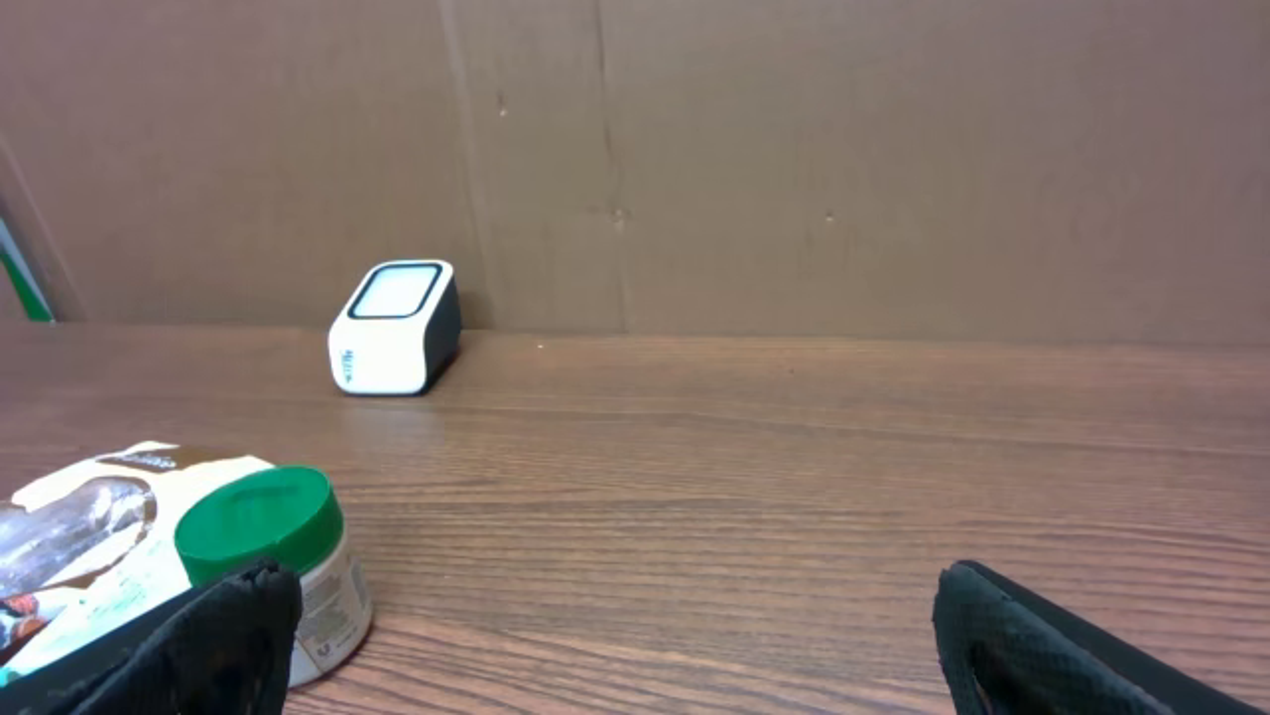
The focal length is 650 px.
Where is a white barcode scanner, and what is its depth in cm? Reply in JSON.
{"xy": [399, 324], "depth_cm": 55.1}
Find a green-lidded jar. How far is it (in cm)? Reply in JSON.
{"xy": [270, 517], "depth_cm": 28.5}
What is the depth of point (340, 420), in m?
0.538
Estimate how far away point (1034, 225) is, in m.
0.528
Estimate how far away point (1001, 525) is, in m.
0.365
